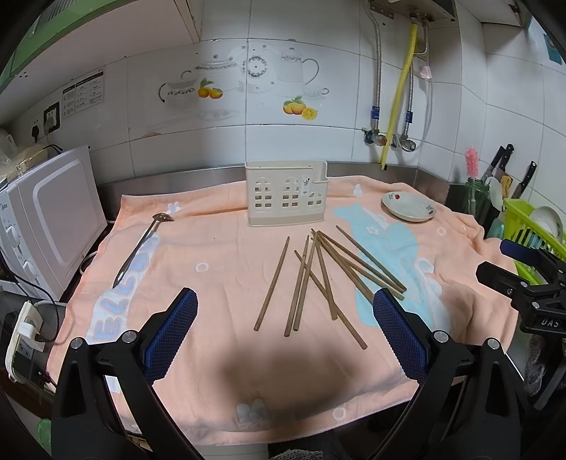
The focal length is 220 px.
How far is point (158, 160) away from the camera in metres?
0.502

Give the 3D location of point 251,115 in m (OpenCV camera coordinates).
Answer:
(-0.088, -0.296, 0.513)

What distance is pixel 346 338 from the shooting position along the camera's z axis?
0.266 meters

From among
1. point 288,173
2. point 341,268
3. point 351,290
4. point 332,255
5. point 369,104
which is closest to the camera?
point 351,290

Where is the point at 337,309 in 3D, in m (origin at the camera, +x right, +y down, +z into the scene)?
(0.080, 0.123, 0.309)

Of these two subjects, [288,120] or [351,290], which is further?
[288,120]

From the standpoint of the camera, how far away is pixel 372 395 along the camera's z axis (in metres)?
0.190

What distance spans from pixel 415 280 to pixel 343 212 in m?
0.294

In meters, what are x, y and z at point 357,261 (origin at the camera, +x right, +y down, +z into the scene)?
(0.143, 0.065, 0.414)

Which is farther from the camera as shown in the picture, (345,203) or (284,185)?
(345,203)

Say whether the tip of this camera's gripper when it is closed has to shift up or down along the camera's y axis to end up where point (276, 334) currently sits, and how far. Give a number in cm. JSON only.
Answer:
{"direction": "down", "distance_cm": 10.9}

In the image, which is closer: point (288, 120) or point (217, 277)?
point (217, 277)

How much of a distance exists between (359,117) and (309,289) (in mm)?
536

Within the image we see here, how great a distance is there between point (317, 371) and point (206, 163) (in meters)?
0.541

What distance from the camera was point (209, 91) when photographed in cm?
44.9

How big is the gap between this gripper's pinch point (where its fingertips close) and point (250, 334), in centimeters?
18.2

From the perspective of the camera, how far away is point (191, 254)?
0.403 metres

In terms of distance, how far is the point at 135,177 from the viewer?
0.491m

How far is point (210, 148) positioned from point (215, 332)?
0.456 metres

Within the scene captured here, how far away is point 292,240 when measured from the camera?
47.1 cm

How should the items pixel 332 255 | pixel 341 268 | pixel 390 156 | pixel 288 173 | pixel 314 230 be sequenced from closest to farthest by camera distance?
pixel 341 268
pixel 332 255
pixel 288 173
pixel 314 230
pixel 390 156

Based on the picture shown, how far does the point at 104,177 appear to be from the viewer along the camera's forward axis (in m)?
0.463

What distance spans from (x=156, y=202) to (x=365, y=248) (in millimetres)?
544

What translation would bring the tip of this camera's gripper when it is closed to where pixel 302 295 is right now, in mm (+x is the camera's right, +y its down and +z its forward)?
(27, 71, 203)

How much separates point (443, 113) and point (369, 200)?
0.445 m

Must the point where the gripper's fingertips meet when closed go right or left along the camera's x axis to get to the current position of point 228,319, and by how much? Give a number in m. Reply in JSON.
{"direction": "left", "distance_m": 0.081}

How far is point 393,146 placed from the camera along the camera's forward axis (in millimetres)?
656
